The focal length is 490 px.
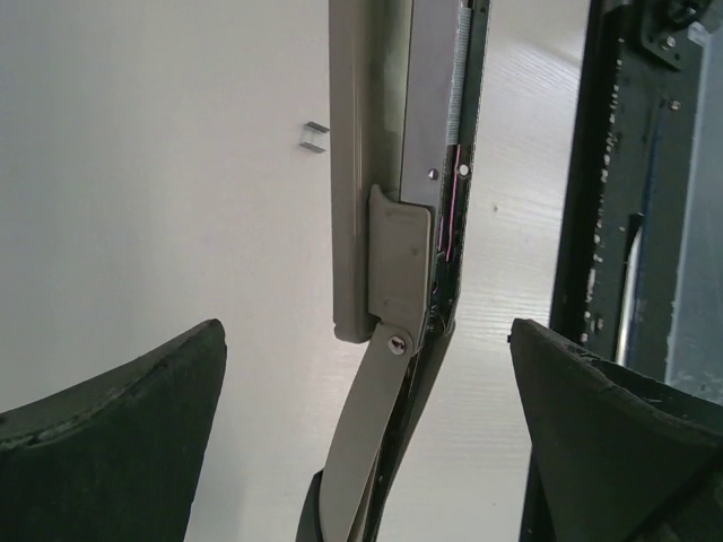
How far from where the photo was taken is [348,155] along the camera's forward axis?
135 millimetres

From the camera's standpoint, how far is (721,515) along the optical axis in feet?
0.196

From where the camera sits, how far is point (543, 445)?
120 mm

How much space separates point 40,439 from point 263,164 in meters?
0.211

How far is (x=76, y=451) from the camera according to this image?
7.5 cm

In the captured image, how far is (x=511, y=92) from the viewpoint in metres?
0.344

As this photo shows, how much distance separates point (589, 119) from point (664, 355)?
0.225 metres

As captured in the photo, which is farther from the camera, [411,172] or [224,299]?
[224,299]

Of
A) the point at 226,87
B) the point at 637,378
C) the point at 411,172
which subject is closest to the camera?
the point at 637,378

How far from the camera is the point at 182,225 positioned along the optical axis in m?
0.244

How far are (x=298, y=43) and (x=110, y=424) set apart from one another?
0.784ft

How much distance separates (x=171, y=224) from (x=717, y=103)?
518 mm

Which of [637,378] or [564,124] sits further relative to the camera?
[564,124]

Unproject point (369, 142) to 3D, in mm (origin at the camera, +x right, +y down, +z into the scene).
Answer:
(2, -35, 133)

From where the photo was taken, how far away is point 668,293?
1.422ft

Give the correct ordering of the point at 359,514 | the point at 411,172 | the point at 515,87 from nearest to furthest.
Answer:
the point at 411,172 < the point at 359,514 < the point at 515,87

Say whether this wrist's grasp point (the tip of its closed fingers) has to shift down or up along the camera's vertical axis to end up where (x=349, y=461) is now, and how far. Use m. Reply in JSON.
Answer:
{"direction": "down", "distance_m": 0.048}

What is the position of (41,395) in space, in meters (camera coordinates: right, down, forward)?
(-0.142, 0.056, 0.218)

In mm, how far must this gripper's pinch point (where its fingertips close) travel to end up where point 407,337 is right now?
13

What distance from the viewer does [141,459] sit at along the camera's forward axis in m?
0.096

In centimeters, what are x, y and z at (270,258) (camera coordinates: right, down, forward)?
(-4.9, -0.7, 26.6)

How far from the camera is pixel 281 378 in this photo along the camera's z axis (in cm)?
27.0

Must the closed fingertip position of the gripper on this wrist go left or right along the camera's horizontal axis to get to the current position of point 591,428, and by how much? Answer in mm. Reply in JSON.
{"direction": "right", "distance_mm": 43}

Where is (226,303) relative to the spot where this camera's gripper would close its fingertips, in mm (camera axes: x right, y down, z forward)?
(-72, -2, 106)

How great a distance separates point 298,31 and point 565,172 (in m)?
0.225

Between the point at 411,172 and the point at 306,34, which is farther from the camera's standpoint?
the point at 306,34

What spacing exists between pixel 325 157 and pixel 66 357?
0.537 ft
